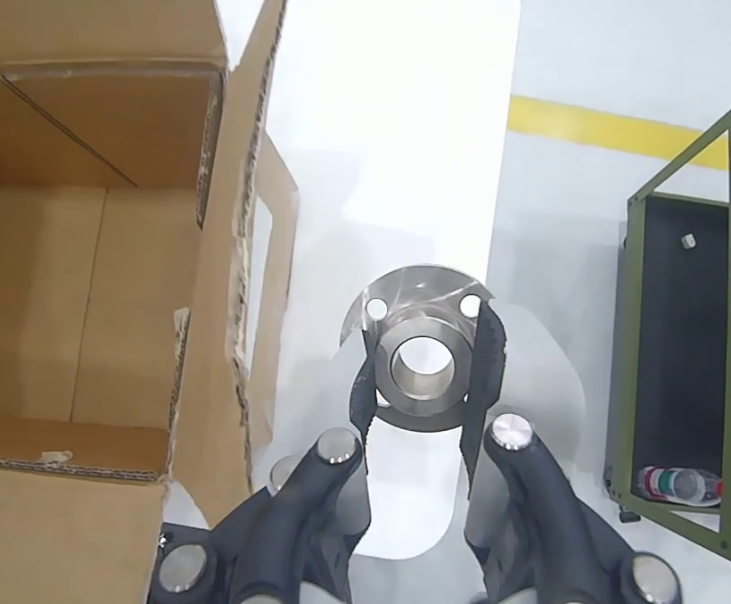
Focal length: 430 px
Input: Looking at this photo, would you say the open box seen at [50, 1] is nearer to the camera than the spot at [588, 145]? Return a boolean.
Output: true
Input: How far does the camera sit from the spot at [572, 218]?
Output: 101.8 cm.
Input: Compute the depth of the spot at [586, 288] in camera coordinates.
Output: 97.3 cm from the camera.
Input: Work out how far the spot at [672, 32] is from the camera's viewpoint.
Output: I'd estimate 109.4 cm.
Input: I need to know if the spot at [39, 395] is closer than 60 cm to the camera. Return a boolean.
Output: true
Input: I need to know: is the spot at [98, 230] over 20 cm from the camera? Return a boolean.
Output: true
